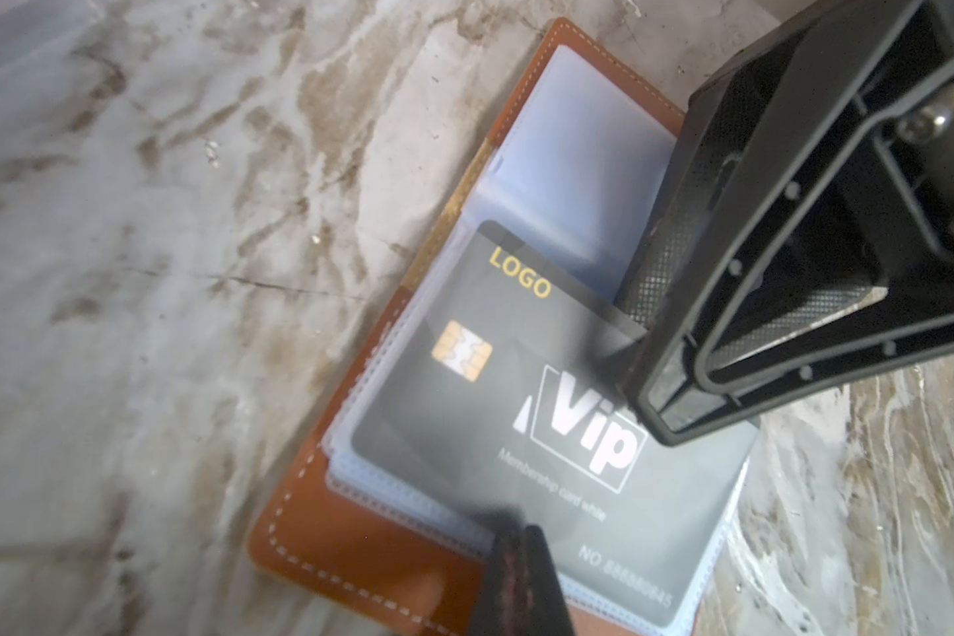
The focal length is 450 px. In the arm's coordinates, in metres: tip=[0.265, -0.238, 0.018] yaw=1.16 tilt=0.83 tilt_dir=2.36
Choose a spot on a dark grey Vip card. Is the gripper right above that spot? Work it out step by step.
Dark grey Vip card: at (497, 422)
Spot straight below the gripper: (498, 553)
Offset right in the image: about -0.006 m
Offset up in the image: about 0.026 m
Image right, in the arm's axes = (cos(yaw), sin(yaw)) = (cos(1.16), sin(1.16)) = (0.399, 0.917)
Image up, in the arm's axes = (-sin(yaw), cos(yaw)) = (-0.917, 0.399)
Move = offset right * image right + offset up * image up = -0.006 * (0.399, 0.917) + 0.026 * (-0.917, 0.399) = (-0.026, 0.005) m
Target = tip + move = (0.265, -0.238) + (-0.026, 0.005) = (0.239, -0.233) m
Distance to move = sqrt((-0.026)^2 + 0.005^2) = 0.026 m
Lined up (within 0.02 m)? 0.026 >= 0.02, so no
